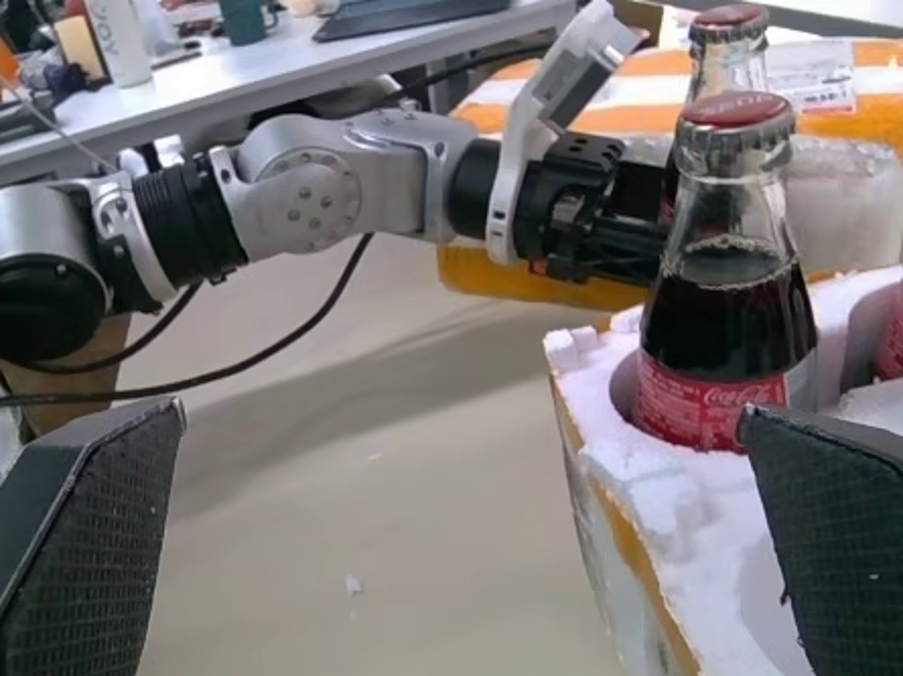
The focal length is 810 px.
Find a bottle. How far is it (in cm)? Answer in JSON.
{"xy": [727, 333], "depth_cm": 21.9}
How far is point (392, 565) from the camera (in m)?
0.36
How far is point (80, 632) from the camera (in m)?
0.07
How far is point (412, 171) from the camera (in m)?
0.39
